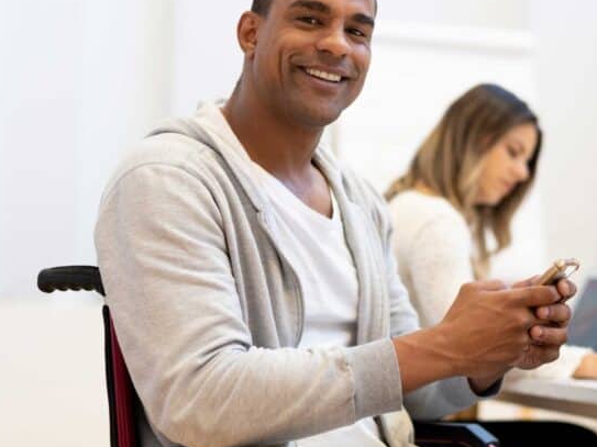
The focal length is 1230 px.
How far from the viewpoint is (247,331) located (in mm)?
1538

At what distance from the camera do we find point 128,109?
6050 millimetres

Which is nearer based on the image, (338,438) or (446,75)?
(338,438)

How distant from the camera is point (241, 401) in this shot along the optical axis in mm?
1452

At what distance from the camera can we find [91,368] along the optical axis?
5080mm

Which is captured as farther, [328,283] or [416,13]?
[416,13]

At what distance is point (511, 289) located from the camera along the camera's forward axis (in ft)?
4.96

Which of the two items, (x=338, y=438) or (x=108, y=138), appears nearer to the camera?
(x=338, y=438)

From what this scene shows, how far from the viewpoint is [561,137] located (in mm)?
6648

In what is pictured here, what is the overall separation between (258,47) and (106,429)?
11.7 ft

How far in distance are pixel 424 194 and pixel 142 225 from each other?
47.4 inches

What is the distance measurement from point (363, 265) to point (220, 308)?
1.19ft

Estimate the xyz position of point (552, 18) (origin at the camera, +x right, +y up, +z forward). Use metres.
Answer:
(1.39, 1.12, 6.63)

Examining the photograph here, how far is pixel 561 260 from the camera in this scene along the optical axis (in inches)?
61.3

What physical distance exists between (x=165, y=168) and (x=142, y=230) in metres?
0.09

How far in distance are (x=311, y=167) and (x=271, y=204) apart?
0.75 ft

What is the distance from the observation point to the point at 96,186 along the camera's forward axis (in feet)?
19.7

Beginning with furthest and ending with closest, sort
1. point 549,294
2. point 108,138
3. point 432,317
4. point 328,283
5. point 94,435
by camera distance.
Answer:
point 108,138 > point 94,435 > point 432,317 > point 328,283 > point 549,294

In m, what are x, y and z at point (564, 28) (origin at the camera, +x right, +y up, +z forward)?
(1.46, 1.08, 6.65)

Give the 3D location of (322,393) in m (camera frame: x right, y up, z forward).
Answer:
(0.03, -0.20, 1.47)

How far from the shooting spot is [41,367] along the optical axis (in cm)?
504

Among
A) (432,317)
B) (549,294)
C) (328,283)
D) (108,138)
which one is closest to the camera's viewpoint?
(549,294)

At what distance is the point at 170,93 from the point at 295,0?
424 centimetres
